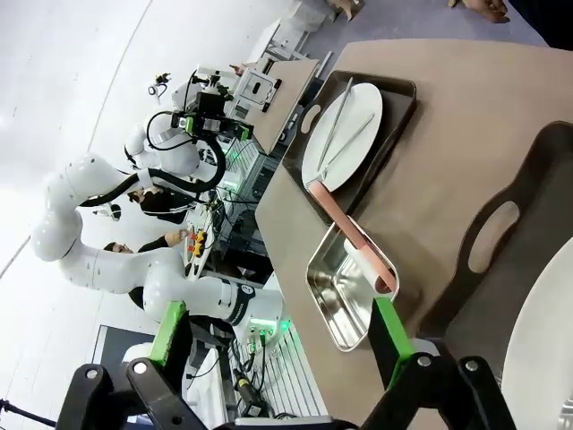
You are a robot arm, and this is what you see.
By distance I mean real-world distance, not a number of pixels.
<question>Distance from the spot at (64,59) to the spot at (350,205)? Tell me briefly.</question>
<answer>About 4.868 meters apart.</answer>
<question>Distance from the spot at (339,176) to the spot at (328,397)? Tell me briefly.</question>
<answer>About 0.386 meters apart.</answer>
<question>Distance from the spot at (277,348) to the spot at (65,94)? Tell me briefly.</question>
<answer>About 4.710 meters apart.</answer>
<question>Is the spot at (65,94) nearer to the point the photo was taken from than the spot at (350,205)? Answer yes or no.</question>
<answer>no</answer>
